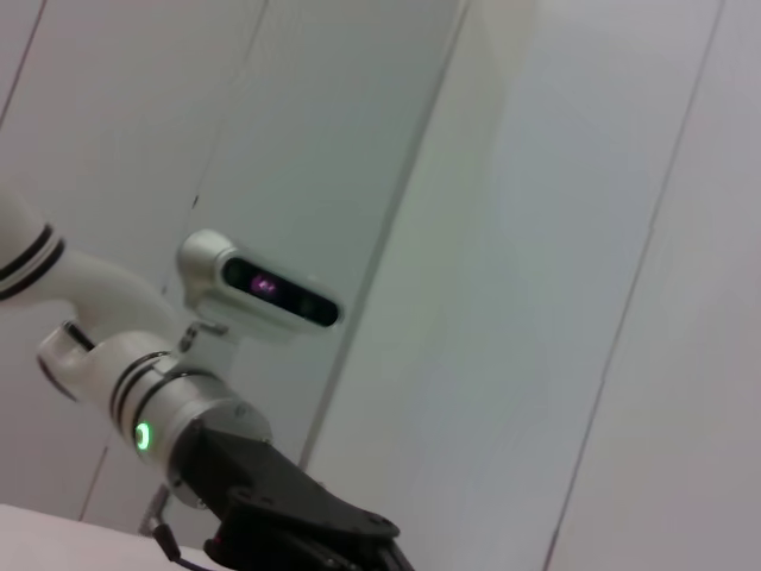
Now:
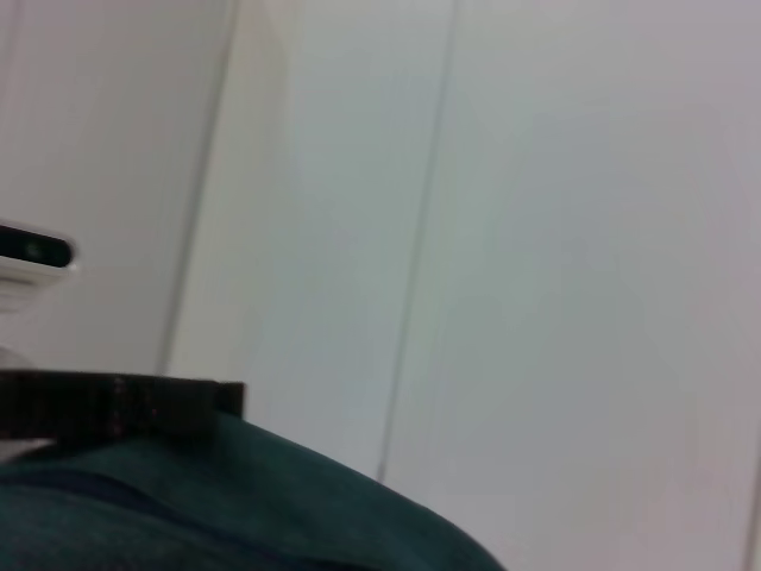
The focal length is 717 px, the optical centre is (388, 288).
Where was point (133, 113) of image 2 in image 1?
[354, 126]
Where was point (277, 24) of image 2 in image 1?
[507, 54]
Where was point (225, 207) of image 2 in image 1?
[423, 227]
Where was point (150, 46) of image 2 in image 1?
[380, 65]
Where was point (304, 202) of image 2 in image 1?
[509, 238]
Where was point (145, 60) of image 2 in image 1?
[373, 77]
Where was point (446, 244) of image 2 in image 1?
[666, 311]
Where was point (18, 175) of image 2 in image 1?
[244, 171]
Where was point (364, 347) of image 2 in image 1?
[552, 400]
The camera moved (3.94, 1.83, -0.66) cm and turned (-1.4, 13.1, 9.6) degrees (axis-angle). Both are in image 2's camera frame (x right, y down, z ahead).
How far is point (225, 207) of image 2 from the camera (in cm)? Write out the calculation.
Same point in image 1: (423, 227)
Lens distortion: small
Without the rotation = (423, 227) rotated by (1.4, -13.1, -9.6) degrees = (246, 217)
Disparity in x = 246 - 225 = 21 px
Pixels from centre = 246 - 388 = -142 px
Depth = (focal length · move right - pixels from centre · move ahead) / disparity = (717 · 3.94 - (-142) · (-0.66)) / 21 = (2824.98 - 93.72) / 21 = 2731.26 / 21 = 130.1 cm
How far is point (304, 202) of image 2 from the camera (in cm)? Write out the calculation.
Same point in image 1: (509, 238)
Lens distortion: small
Without the rotation = (509, 238) rotated by (1.4, -13.1, -9.6) degrees = (333, 215)
Disparity in x = 333 - 304 = 29 px
Pixels from centre = 333 - 388 = -55 px
Depth = (focal length · move right - pixels from centre · move ahead) / disparity = (717 · 3.94 - (-55) · (-0.66)) / 29 = (2824.98 - 36.3) / 29 = 2788.68 / 29 = 96.2 cm
